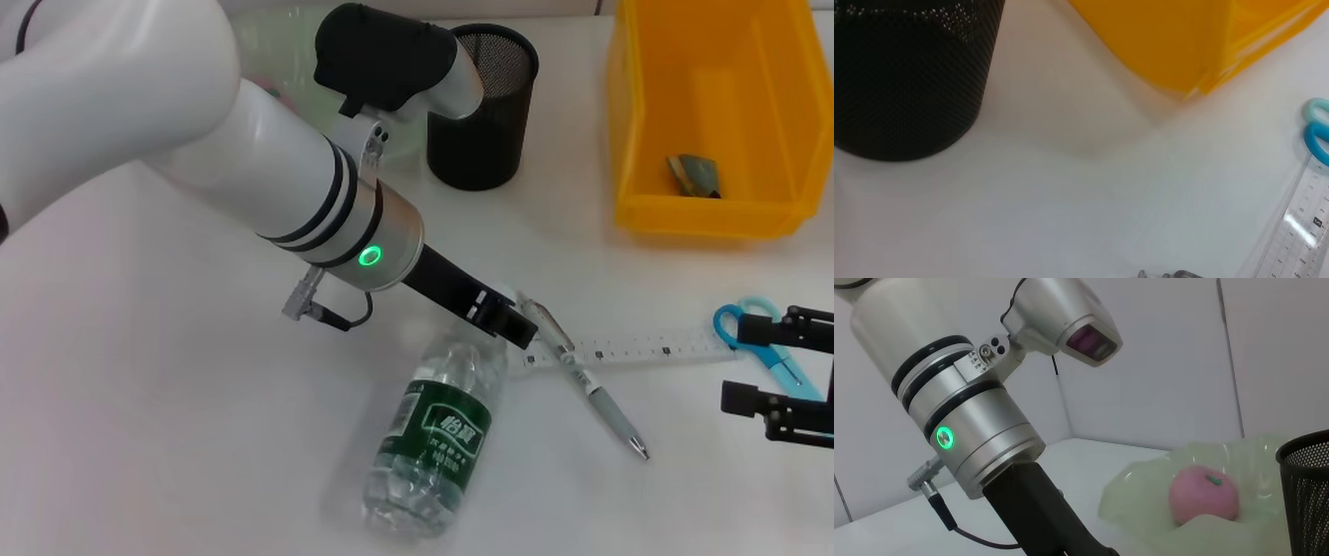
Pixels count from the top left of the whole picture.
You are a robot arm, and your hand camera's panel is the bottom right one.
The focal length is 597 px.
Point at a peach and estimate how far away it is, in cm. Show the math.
Position in the image: (1204, 496)
Endpoints: (1169, 497), (1237, 490)
Size in pixels = √((1237 - 1169)² + (497 - 490)²) = 68 px
Actual size ≈ 6.2 cm
Distance from the camera = focal length · actual size / size in pixels = 597 · 6.2 / 68 = 54.4 cm
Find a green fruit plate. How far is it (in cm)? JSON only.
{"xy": [1147, 516], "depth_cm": 58.5}
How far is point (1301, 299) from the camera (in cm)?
57.5
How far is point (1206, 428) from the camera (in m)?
0.76
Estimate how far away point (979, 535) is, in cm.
71.6
